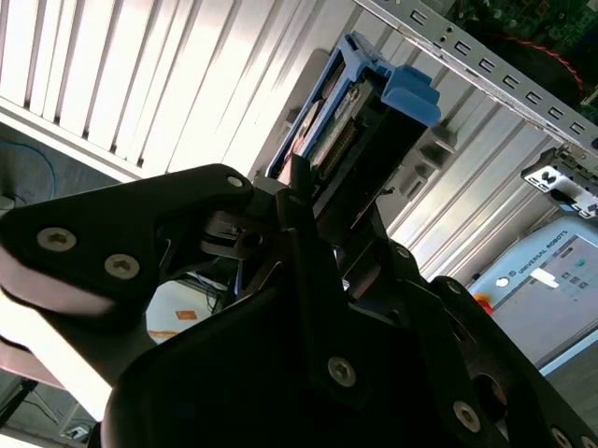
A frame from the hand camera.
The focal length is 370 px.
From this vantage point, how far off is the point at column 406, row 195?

about 47 centimetres

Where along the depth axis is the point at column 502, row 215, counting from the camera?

about 50 centimetres

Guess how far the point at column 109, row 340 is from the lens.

about 7 centimetres

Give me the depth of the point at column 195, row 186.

about 10 centimetres

